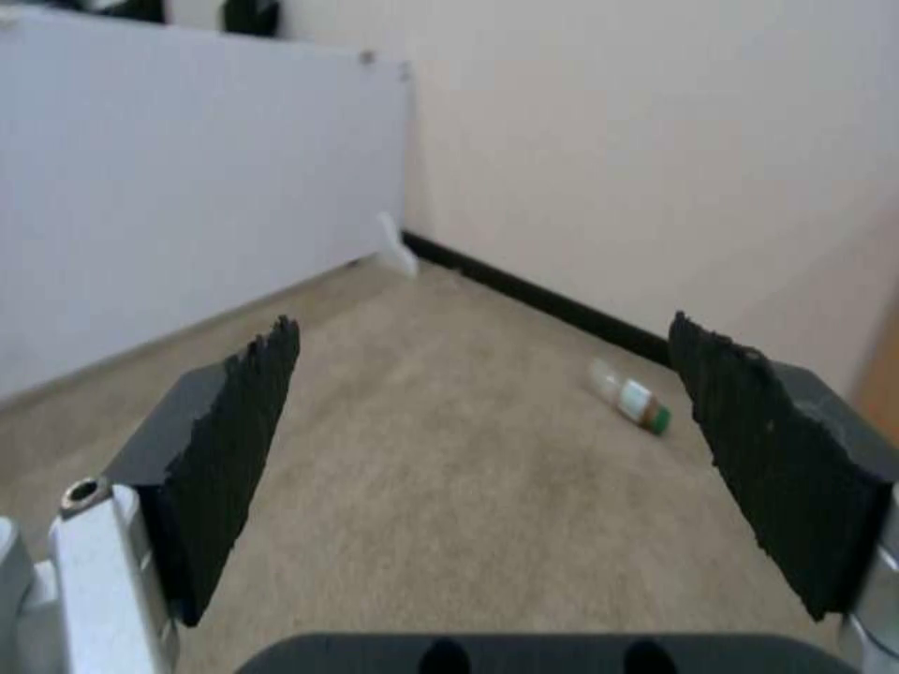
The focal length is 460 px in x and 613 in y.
The maximum extent of the small green-capped bottle is roughly 18.8 cm.
